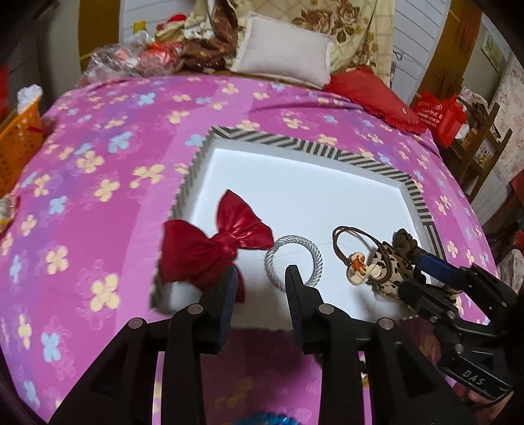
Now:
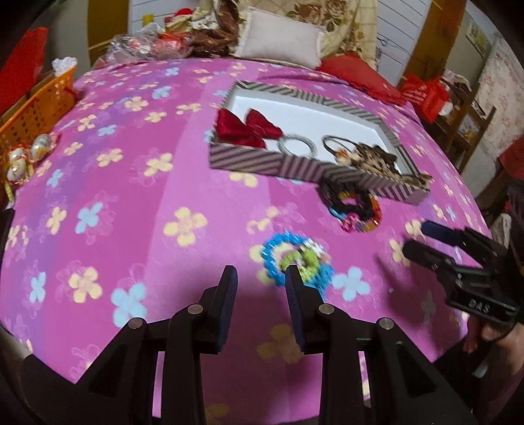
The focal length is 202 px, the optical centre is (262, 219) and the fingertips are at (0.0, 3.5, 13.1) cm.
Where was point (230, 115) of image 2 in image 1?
[185, 228]
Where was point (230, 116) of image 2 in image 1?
[185, 230]
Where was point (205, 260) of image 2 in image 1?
out of view
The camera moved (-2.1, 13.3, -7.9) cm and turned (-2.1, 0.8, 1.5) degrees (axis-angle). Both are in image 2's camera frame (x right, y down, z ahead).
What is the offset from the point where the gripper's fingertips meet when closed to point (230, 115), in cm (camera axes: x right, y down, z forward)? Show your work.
Same point in image 1: (185, 228)
Lens distortion: too large to triangulate
Depth by eye ≈ 22.1 cm
Right of the camera ≈ -3.9 cm
Down from the camera ≈ -12.8 cm
Offset = (right, down, depth) - fingertips = (-3.9, -12.8, 22.1) - (0.0, 3.5, 13.1) = (-3.9, -16.3, 9.0) cm
Would the fingertips close on that exact spot? no
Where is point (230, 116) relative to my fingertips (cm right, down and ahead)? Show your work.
Same point in image 1: (185, 230)
Lens distortion: too large to triangulate
Depth by eye ≈ 22.1 cm
Right of the camera ≈ -3.9 cm
Down from the camera ≈ -12.6 cm
Offset = (right, down, depth) - fingertips = (-3.9, -12.6, 22.1) - (0.0, 3.5, 13.1) = (-3.9, -16.1, 9.0) cm
Would the fingertips close on that exact spot? no
